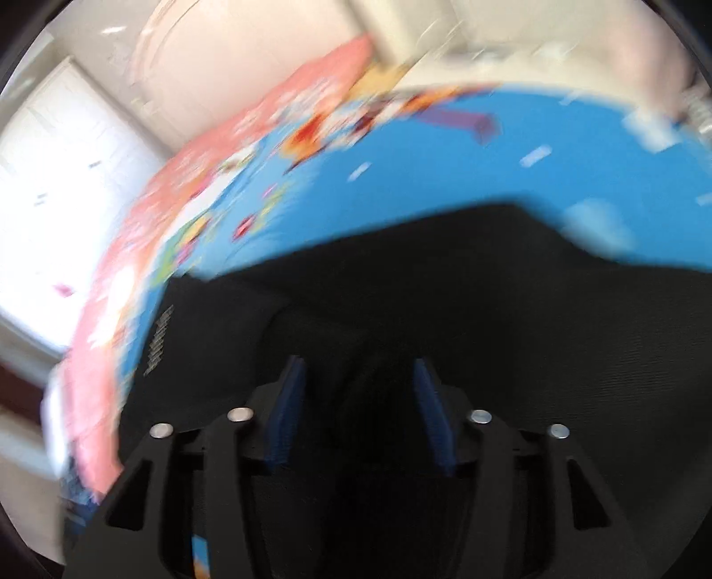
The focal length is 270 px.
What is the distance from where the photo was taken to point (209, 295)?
19.1cm

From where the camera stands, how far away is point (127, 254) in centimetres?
74.7

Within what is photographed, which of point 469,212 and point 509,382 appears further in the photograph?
point 469,212

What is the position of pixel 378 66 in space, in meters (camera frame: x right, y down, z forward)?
(0.050, -0.589, 0.519)

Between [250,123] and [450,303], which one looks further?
[250,123]

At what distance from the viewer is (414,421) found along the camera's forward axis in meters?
0.118

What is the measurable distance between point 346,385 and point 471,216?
12.2 cm

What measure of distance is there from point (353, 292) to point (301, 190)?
18.7cm

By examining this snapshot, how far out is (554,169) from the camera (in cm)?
16.6

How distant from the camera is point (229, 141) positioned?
25.12 inches

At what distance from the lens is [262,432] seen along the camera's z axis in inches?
2.67

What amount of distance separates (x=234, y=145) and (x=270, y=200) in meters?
0.443

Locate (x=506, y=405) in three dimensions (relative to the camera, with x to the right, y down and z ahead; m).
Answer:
(0.066, 0.048, 0.102)

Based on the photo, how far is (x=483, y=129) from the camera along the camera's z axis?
0.218 m

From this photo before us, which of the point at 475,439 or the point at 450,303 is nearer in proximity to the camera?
the point at 475,439

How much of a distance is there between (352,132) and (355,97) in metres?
0.234

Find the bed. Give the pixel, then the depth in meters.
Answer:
(445, 156), 0.222 meters

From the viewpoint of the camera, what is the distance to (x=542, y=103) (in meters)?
0.200
